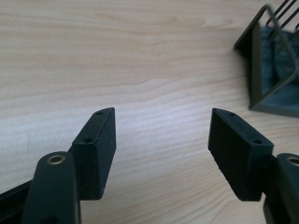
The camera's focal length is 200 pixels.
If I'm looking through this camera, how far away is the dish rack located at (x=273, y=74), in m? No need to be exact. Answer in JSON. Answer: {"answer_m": 0.21}
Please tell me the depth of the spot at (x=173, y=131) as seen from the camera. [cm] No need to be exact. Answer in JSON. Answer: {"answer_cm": 18}
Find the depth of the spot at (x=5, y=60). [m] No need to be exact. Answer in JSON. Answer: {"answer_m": 0.17}
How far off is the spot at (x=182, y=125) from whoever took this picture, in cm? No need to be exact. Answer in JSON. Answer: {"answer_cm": 18}
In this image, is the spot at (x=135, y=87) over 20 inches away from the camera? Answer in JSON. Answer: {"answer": false}
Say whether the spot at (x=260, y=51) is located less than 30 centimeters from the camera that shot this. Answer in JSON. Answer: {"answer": true}
